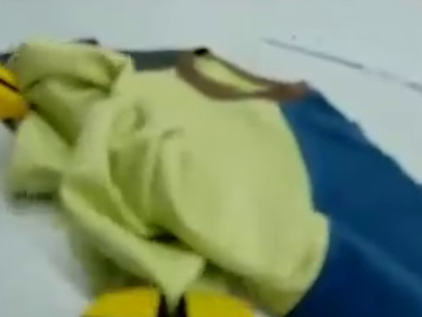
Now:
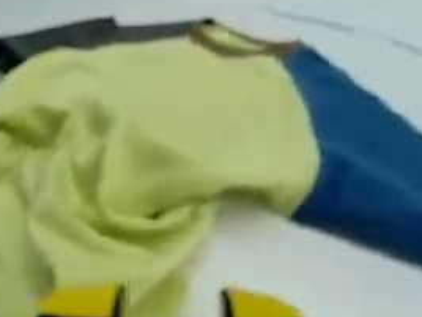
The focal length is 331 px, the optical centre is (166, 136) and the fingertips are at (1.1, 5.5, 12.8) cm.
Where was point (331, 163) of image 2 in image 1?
[335, 245]
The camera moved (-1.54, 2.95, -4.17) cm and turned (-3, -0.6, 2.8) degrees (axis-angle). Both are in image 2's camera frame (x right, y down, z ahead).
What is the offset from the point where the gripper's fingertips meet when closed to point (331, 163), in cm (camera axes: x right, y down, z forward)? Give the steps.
Match in image 1: (335, 245)
Lens distortion: too large to triangulate
Depth by eye ≈ 19.4 cm
Right of the camera ≈ 10.6 cm
Down from the camera ≈ 1.7 cm
Offset = (right, down, depth) - fingertips = (10.6, 1.7, 19.4) - (1.1, 5.5, 12.8) = (9.5, -3.8, 6.6) cm
Between the fingers? no
